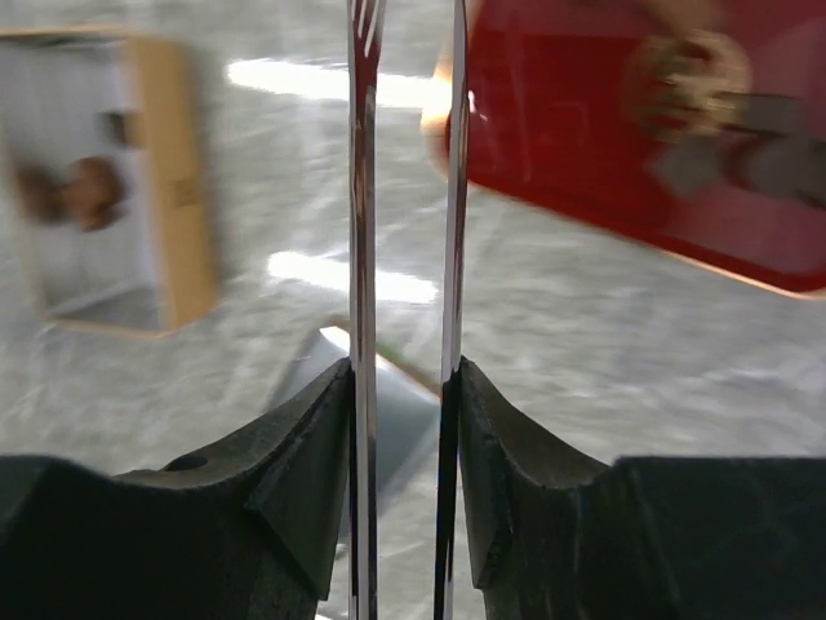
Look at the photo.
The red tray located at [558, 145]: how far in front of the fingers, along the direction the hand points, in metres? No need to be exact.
0.17 m

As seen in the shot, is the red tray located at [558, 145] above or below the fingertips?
above

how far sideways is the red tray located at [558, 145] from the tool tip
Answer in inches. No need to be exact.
3 in right

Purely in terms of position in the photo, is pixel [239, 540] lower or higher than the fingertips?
lower

